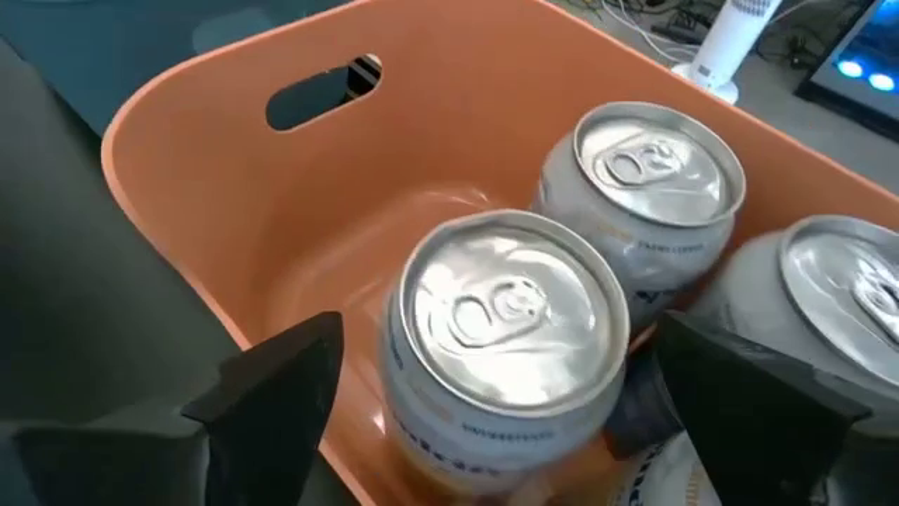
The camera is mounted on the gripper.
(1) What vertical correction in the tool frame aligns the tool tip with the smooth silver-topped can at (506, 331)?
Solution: up by 5 millimetres
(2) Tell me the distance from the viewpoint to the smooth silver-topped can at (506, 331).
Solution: about 101 millimetres
